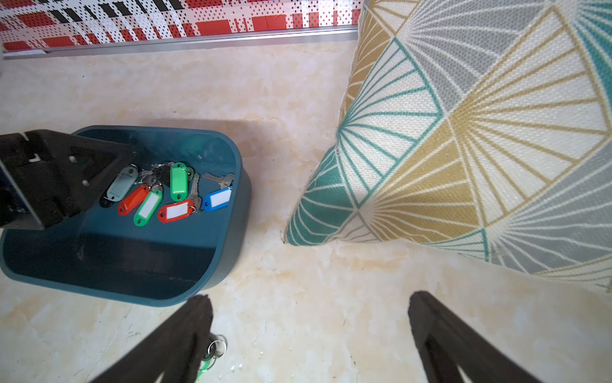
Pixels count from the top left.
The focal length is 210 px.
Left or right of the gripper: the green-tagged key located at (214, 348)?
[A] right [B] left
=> B
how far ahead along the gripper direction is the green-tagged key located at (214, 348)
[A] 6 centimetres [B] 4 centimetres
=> A
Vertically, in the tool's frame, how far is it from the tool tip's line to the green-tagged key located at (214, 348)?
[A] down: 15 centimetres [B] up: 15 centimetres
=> A
